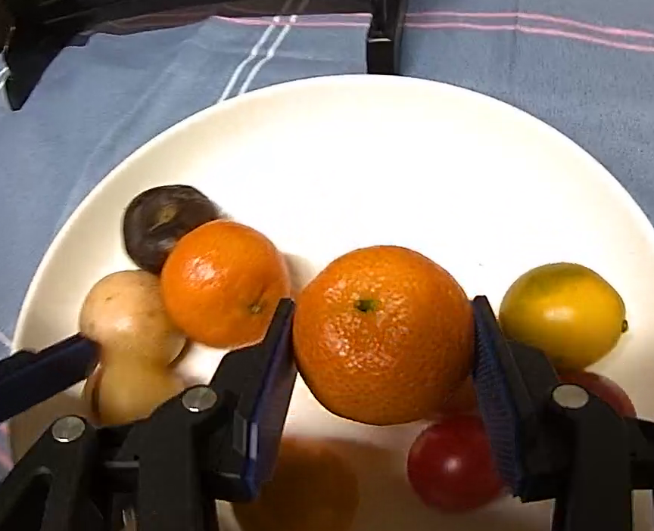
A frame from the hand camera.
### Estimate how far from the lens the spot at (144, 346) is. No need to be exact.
Maybe 16 centimeters.

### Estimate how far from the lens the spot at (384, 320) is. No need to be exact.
Maybe 10 centimeters.

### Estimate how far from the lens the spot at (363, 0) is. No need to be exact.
Maybe 30 centimeters.

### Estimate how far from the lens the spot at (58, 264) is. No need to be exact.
Maybe 19 centimeters.

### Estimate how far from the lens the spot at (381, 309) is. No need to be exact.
Maybe 10 centimeters.

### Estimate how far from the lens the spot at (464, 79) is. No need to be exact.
Maybe 23 centimeters.

